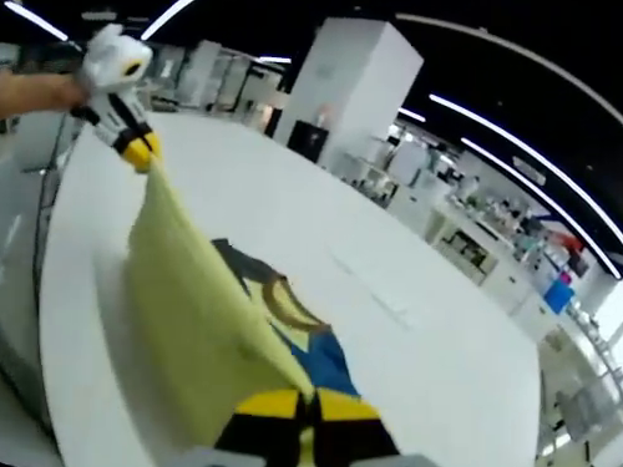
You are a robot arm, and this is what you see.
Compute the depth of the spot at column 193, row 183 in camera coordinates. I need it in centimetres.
Maybe 64.3 cm.
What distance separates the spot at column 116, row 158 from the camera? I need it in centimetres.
62.4 cm or so.
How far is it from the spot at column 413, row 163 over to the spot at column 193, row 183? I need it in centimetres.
Looks like 223.2 cm.
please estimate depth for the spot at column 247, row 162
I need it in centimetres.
It's about 95.6 cm away.
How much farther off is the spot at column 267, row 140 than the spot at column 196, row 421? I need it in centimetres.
130.8 cm behind.
